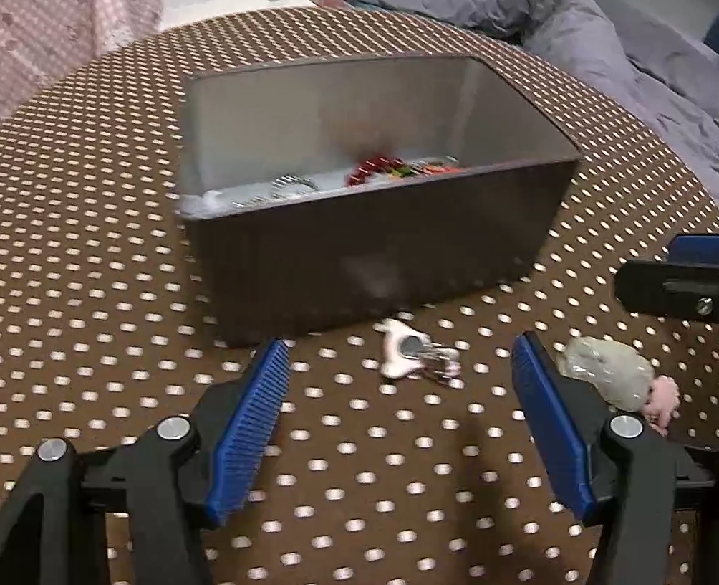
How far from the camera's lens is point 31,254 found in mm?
181

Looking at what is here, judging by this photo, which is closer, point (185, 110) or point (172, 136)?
point (185, 110)

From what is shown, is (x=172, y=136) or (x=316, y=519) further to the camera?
(x=172, y=136)

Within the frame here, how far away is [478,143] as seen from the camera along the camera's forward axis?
0.21 m

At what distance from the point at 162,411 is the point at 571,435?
0.13 m

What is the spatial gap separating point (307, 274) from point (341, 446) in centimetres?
5.8

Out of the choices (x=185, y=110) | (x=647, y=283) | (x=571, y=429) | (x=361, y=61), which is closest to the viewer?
(x=571, y=429)

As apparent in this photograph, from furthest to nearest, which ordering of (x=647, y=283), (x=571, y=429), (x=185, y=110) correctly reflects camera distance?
(x=185, y=110), (x=647, y=283), (x=571, y=429)

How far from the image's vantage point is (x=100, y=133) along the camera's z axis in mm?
246

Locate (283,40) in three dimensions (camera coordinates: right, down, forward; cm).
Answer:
(-7.2, -21.9, 34.3)

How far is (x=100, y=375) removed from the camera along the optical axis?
149 millimetres

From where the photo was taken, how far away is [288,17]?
1.230 ft

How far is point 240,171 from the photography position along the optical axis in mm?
207

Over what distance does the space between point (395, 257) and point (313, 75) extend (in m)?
0.09

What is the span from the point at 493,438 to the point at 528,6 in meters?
1.23

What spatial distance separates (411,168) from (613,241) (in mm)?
118

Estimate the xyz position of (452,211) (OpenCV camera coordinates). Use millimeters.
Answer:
(30, -26, 139)

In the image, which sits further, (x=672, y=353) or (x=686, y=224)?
(x=686, y=224)

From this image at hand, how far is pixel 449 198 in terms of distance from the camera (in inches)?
5.26

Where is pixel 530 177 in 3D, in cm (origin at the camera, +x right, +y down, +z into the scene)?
(5.8, -3.8, 13.8)

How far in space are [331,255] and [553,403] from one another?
0.08 metres

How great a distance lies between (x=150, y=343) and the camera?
160 millimetres

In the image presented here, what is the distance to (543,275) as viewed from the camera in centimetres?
19.2
